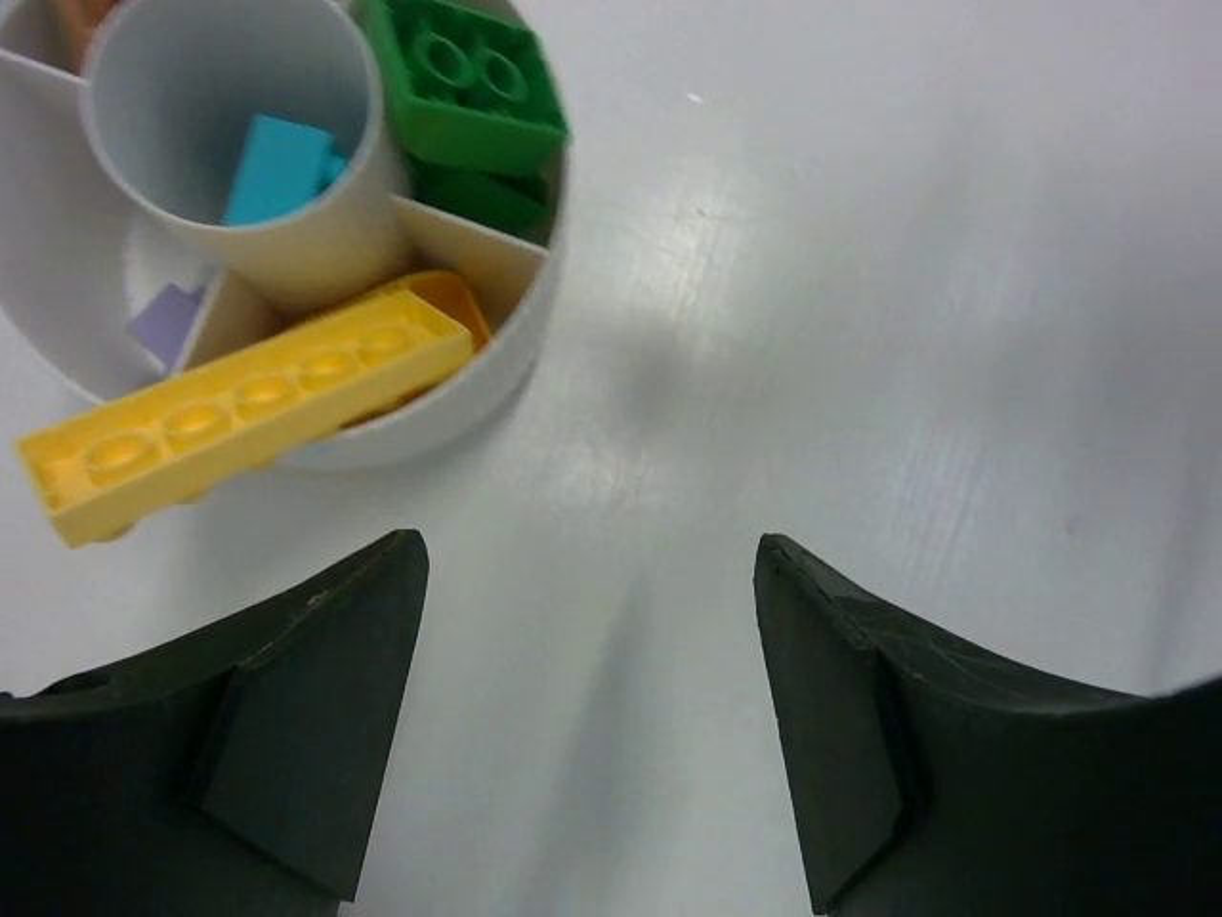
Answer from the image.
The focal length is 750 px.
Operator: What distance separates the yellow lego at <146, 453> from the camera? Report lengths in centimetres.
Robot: 15.0cm
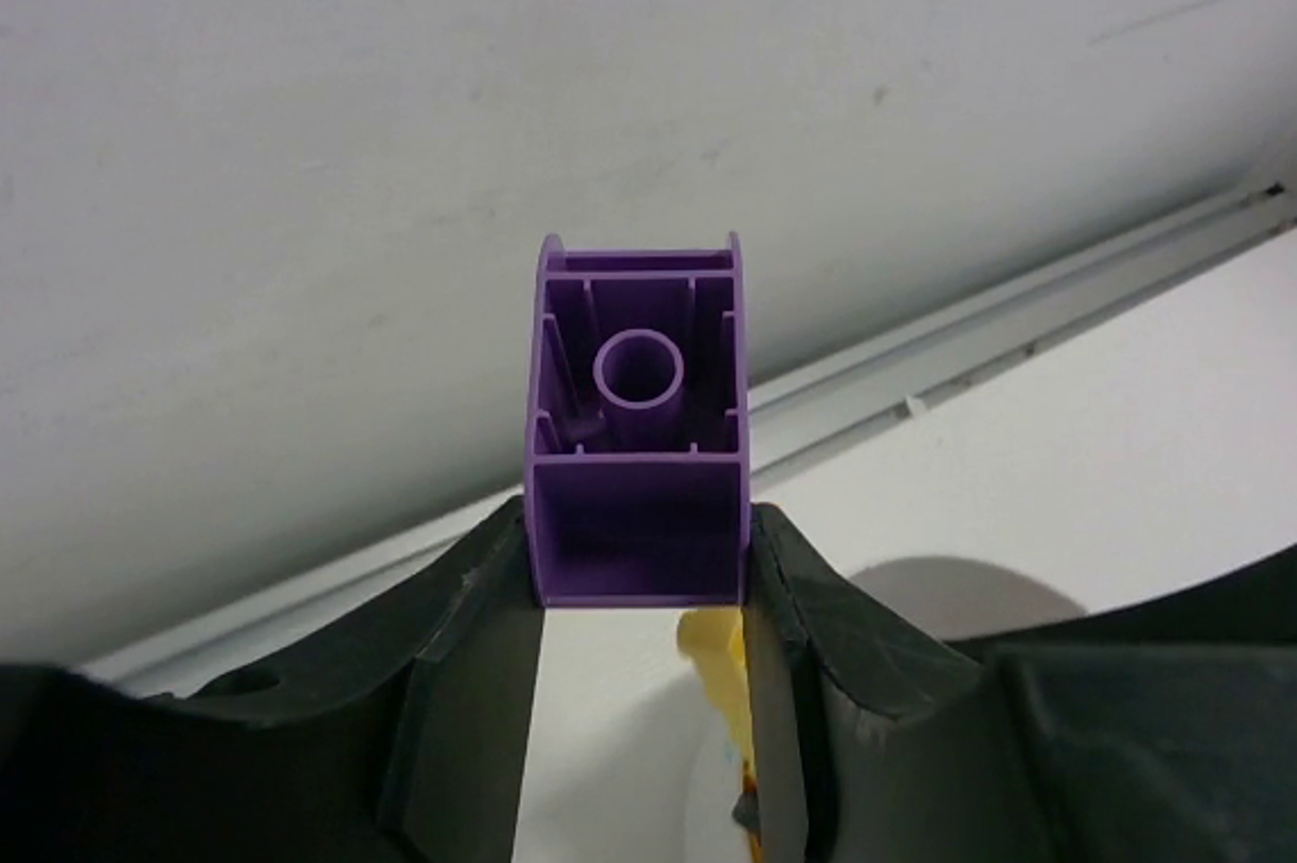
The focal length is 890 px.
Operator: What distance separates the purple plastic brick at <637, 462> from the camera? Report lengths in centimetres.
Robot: 12.3cm
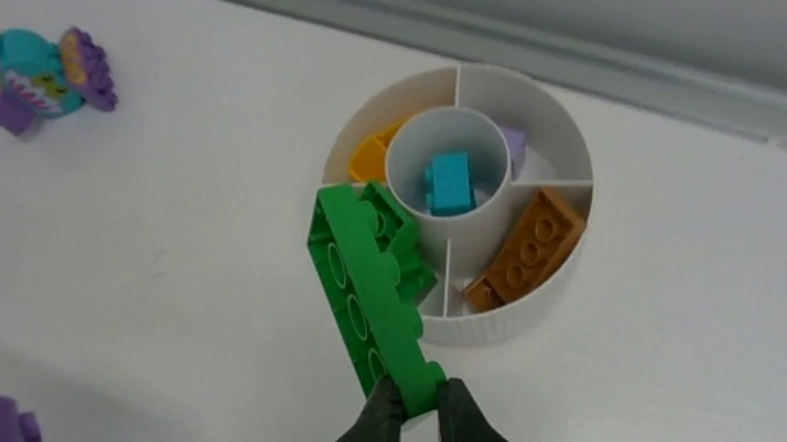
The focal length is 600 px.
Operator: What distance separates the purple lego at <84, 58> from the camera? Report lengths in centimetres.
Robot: 46.1cm
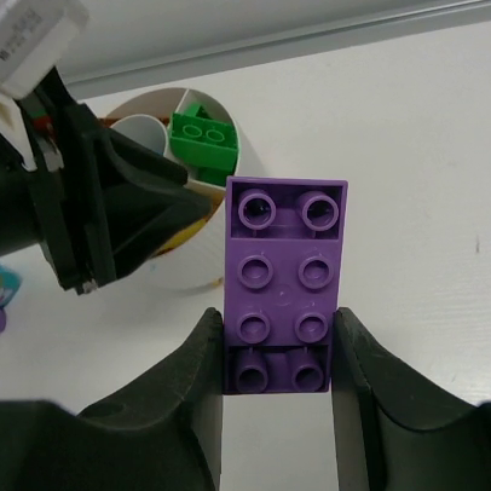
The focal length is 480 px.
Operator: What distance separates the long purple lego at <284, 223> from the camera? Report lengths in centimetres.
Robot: 13.3cm
